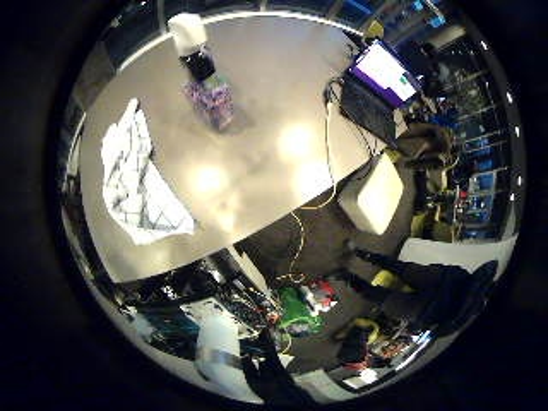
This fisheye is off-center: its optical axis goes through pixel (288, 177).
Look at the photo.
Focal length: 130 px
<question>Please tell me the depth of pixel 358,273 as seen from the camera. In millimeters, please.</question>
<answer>1206mm</answer>
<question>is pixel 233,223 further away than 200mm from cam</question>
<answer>yep</answer>
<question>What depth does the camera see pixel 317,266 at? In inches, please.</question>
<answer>41.5in</answer>
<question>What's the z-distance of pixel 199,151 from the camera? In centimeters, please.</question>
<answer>27.6cm</answer>
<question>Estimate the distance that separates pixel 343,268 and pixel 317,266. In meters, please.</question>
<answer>0.311m</answer>
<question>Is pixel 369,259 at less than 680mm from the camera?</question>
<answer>nope</answer>
